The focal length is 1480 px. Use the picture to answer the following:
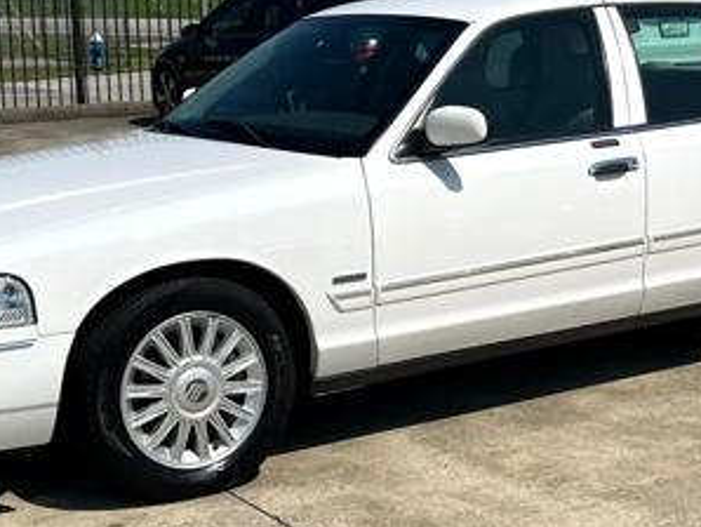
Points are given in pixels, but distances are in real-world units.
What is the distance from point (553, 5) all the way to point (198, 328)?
6.20 feet

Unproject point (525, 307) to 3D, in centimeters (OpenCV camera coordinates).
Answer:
(63, 16, 527)

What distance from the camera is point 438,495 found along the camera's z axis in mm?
4782

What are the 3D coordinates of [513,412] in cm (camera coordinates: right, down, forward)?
(62, 56, 560)

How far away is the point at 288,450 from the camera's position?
5309 mm

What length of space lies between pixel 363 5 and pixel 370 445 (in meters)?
1.83

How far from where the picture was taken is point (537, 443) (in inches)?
206

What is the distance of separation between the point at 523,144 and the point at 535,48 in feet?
1.37

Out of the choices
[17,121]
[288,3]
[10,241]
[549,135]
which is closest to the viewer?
[10,241]

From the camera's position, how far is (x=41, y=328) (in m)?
4.46

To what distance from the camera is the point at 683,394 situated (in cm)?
577

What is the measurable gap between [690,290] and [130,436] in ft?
7.54

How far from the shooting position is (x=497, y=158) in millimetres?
5186

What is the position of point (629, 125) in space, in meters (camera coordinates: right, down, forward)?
(1.04, -0.51, 5.49)

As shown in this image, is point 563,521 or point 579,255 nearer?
point 563,521

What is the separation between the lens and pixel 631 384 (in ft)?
19.4

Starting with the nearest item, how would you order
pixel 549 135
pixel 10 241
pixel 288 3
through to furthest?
pixel 10 241, pixel 549 135, pixel 288 3

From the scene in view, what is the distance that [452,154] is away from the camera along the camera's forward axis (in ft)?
16.8

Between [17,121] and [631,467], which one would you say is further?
[17,121]

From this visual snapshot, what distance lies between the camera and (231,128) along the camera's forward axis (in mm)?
5535

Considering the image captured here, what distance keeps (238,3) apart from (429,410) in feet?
31.3

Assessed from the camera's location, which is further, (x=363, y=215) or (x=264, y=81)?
(x=264, y=81)

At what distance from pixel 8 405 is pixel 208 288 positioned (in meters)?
0.71
